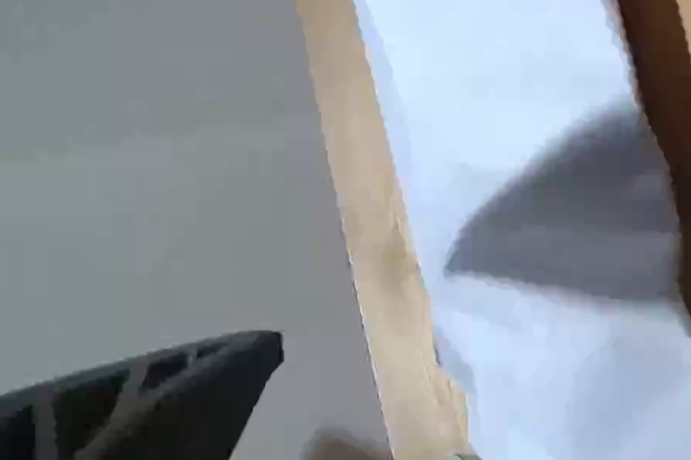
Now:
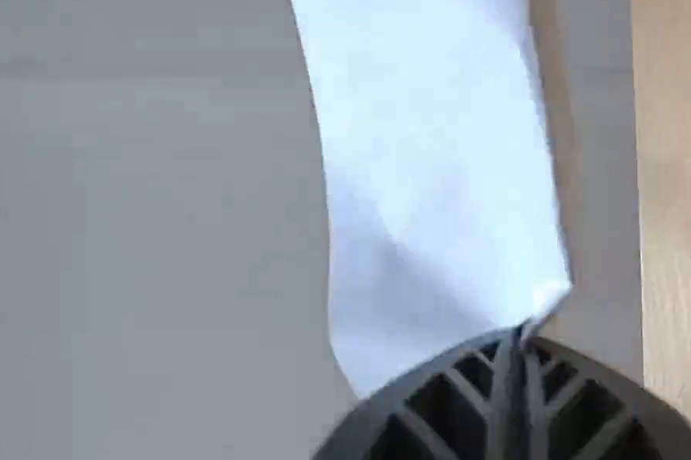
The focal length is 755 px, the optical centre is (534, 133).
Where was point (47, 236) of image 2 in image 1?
out of view
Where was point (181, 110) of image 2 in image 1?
[1, 194]
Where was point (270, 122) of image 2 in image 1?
[93, 191]
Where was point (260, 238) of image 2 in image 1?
[102, 308]
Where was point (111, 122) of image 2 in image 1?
out of view
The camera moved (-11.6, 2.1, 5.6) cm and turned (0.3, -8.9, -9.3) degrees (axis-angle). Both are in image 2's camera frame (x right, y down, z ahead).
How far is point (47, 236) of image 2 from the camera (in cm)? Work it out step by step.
In image 1: out of view, so can't triangulate
Depth ≈ 134.1 cm
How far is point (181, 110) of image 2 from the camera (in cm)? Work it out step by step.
In image 1: (1, 194)
Lens distortion: too large to triangulate
Depth ≈ 141.0 cm
